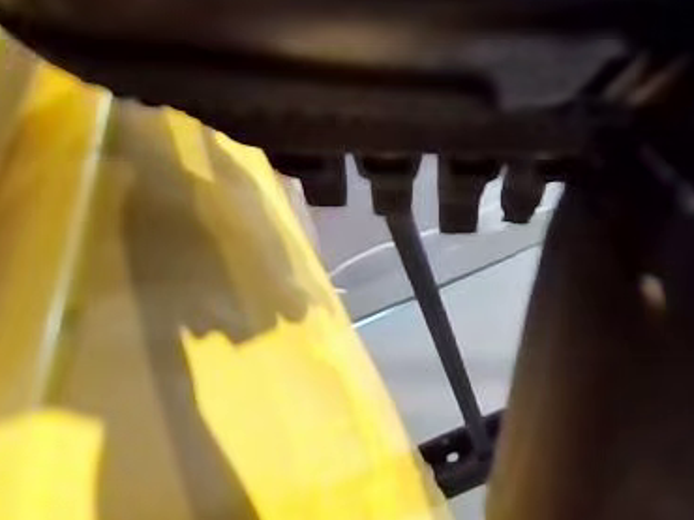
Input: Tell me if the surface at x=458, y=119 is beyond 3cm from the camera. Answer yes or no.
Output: yes
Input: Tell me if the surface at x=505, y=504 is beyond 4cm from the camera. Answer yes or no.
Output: yes
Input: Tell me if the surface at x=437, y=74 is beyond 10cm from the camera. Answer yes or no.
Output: no
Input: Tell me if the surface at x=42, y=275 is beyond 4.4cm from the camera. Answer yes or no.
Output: yes
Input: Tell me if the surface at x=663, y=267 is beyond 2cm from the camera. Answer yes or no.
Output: yes
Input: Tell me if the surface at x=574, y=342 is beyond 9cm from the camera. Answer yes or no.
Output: no
